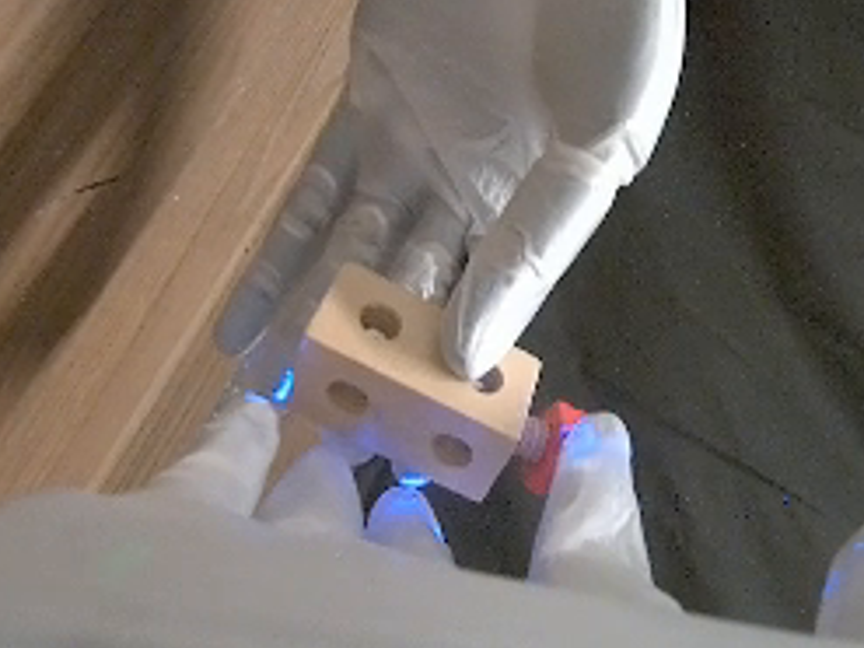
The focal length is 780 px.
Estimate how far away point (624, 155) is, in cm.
23.0
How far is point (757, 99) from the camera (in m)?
0.868
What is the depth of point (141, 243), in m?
0.323
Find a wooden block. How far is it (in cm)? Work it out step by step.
Position in the image: (386, 394)
Edge pixels: (309, 331), (517, 439)
Size in the image = √((517 - 309)² + (439 - 331)²) = 234 px
Physical size ≈ 6.3 cm
Depth = focal length × physical size / size in the image = 780 × 6.3 / 234 = 21.0 cm
